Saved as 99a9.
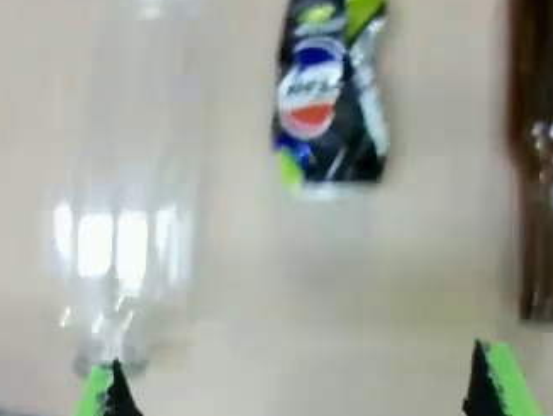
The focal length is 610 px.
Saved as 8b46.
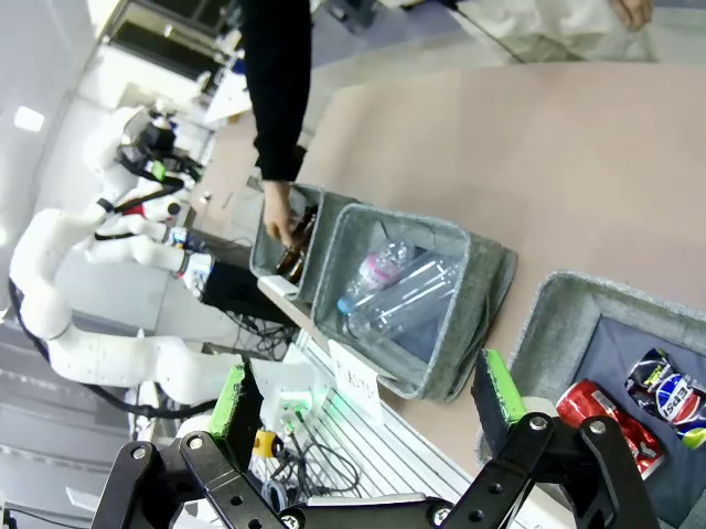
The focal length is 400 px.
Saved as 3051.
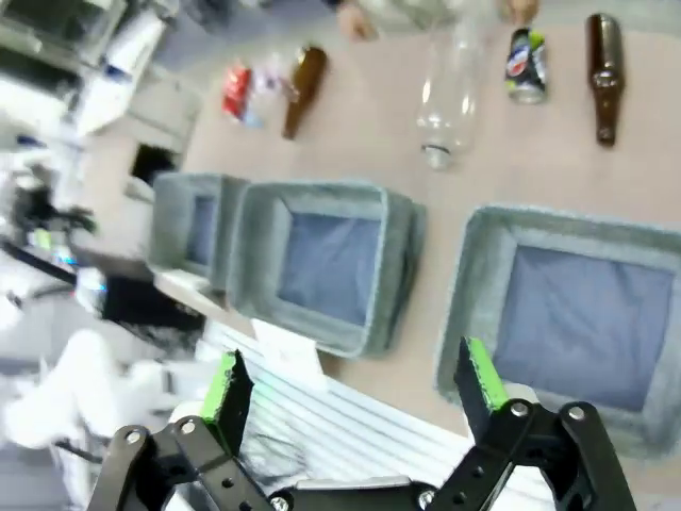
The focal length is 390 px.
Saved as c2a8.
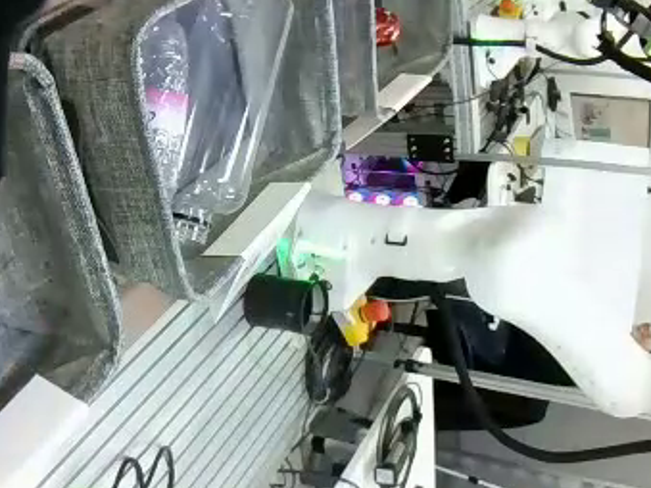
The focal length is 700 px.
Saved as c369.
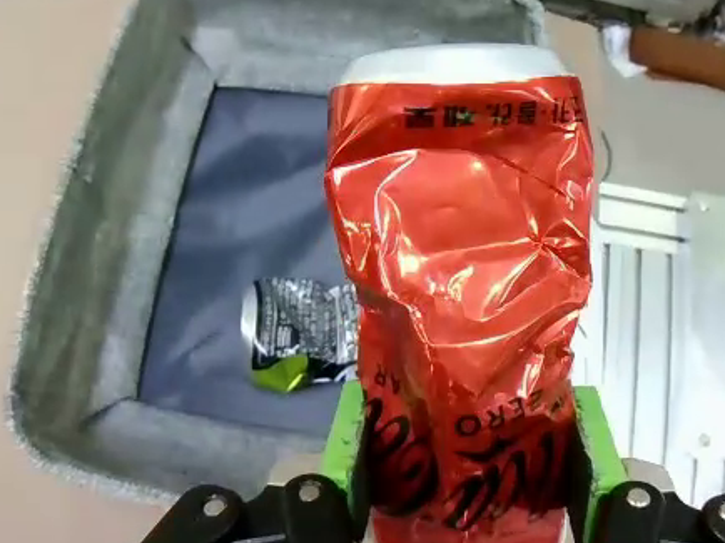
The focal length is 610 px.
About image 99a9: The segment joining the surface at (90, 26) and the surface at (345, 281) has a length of 8.7 inches.
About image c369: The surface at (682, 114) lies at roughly 55.5 inches from the camera.
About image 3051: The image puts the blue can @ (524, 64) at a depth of 16.5 inches.
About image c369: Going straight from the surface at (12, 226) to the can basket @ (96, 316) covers 5.1 inches.
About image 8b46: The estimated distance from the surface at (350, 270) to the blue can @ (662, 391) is 20.4 inches.
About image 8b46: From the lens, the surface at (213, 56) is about 179.8 inches away.
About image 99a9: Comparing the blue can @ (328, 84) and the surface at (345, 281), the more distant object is the surface at (345, 281).
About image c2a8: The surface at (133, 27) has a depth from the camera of 15.7 inches.
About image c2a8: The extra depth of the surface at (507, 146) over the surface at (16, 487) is 75.4 inches.
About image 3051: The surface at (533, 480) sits 18.9 inches from the camera.
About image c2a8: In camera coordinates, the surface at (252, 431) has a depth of 41.4 inches.
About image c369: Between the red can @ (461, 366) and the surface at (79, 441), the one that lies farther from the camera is the surface at (79, 441).
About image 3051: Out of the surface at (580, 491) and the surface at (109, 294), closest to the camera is the surface at (580, 491).
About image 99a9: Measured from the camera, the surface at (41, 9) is 14.8 inches away.
